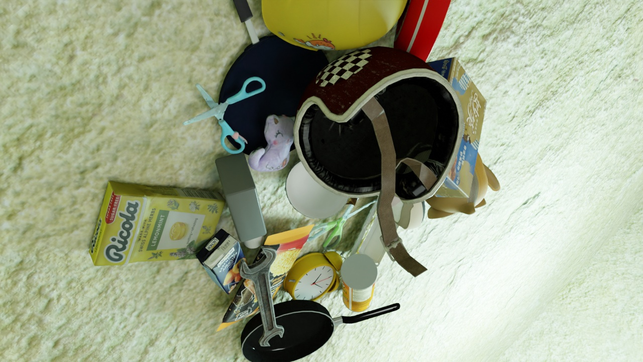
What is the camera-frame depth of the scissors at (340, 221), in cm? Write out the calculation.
Opposite edges: (371, 201), (325, 251)
True span across the view ≈ 14.2 cm
Span in pixels = √((371 - 325)² + (251 - 201)²) = 68 px
Focal length ≈ 460 px
Distance from the camera = focal length · true span / span in pixels = 460 · 14.2 / 68 = 96.1 cm
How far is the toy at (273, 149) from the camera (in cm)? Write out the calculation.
Opposite edges: (278, 115), (264, 172)
True span across the view ≈ 9.0 cm
Span in pixels = √((278 - 264)² + (172 - 115)²) = 59 px
Distance from the camera = focal length · true span / span in pixels = 460 · 9.0 / 59 = 70.2 cm
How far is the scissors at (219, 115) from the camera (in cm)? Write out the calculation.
Opposite edges: (256, 76), (231, 154)
True span across the view ≈ 11.5 cm
Span in pixels = √((256 - 231)² + (154 - 76)²) = 82 px
Distance from the camera = focal length · true span / span in pixels = 460 · 11.5 / 82 = 64.5 cm
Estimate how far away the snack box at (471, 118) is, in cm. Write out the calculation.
Opposite edges: (456, 57), (463, 197)
True span across the view ≈ 25.3 cm
Span in pixels = √((463 - 456)² + (197 - 57)²) = 140 px
Distance from the camera = focal length · true span / span in pixels = 460 · 25.3 / 140 = 83.1 cm
